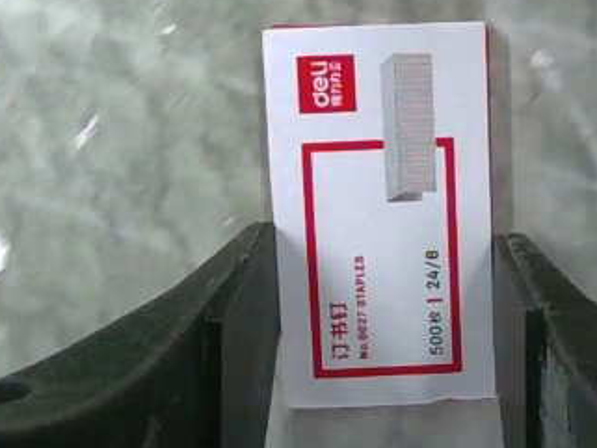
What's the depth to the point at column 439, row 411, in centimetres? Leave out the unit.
16.0
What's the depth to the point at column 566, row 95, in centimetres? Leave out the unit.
14.5
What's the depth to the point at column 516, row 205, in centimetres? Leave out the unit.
15.0
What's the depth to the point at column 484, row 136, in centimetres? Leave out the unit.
13.9
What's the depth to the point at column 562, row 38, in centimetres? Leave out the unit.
14.3
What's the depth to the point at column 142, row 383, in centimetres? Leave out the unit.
8.3
